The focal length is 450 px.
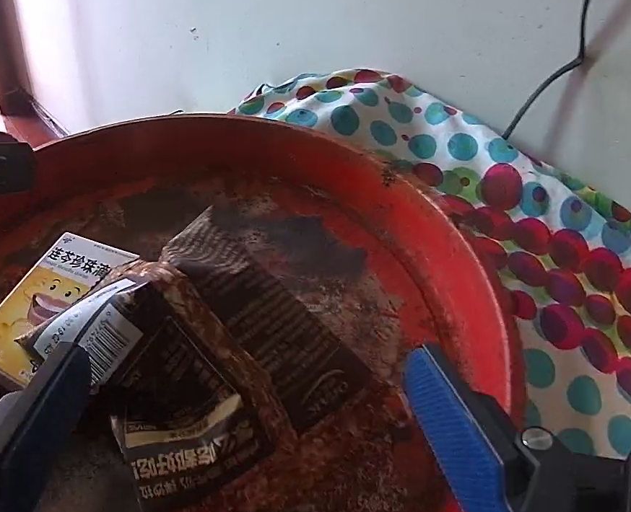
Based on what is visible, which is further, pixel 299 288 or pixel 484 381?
pixel 299 288

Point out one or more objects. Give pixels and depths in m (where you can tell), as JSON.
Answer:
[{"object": "dotted cloth", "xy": [575, 257], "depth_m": 0.275}, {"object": "yellow medicine box", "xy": [48, 308]}, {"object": "worn red basin", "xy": [467, 286], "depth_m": 0.217}, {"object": "brown snack packet", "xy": [222, 387], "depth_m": 0.143}]

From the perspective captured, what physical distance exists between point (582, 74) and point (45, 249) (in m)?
0.400

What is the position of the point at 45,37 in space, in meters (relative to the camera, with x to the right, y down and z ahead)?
(-0.799, -0.664, 1.038)

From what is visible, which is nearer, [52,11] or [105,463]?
[105,463]

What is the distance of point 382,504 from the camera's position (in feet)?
0.528

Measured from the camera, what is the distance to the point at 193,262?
170 mm

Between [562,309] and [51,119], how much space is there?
1657mm

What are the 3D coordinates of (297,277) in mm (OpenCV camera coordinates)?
(-10, 12, 246)

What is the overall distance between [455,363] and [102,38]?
3.015ft

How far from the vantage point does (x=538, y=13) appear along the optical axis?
0.273 meters

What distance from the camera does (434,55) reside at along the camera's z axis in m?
0.358

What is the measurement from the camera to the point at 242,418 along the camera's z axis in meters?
0.140

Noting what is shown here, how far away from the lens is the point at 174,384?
14.6 centimetres

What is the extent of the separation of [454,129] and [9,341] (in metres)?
0.334

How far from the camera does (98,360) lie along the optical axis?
0.463ft

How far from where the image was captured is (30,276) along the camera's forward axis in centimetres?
18.6

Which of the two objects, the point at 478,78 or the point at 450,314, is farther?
the point at 478,78
